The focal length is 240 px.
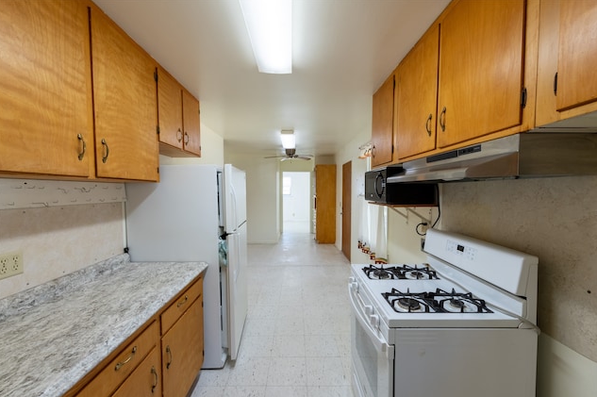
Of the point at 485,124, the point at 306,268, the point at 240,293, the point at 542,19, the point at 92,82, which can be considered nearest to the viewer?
the point at 542,19

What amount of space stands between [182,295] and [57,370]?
79cm

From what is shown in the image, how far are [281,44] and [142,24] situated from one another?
2.38 ft

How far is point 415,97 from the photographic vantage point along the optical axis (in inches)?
57.4

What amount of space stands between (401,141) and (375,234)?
5.15 ft

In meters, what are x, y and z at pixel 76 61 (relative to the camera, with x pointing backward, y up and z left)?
(-1.05, 0.60, 0.97)

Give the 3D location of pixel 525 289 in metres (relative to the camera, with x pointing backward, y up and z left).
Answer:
(-0.98, -0.37, -0.92)

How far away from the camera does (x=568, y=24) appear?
25.6 inches

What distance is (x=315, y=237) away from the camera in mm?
6653

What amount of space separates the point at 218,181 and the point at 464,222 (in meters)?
1.82

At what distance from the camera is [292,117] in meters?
2.89

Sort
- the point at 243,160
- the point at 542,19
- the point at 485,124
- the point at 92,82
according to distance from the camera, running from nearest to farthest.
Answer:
the point at 542,19 → the point at 485,124 → the point at 92,82 → the point at 243,160

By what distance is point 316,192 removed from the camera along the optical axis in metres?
6.29

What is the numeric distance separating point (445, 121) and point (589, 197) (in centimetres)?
59

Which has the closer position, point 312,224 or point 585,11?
point 585,11

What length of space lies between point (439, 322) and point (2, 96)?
1.79 meters

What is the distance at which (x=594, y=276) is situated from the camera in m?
0.85

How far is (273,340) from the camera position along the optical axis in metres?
2.35

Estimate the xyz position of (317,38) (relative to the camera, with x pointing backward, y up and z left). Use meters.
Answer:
(-1.37, 0.91, -0.11)

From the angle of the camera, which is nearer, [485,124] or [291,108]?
[485,124]

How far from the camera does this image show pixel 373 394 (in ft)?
4.04

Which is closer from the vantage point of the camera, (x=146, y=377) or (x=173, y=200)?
(x=146, y=377)

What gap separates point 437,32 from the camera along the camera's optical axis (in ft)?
4.04
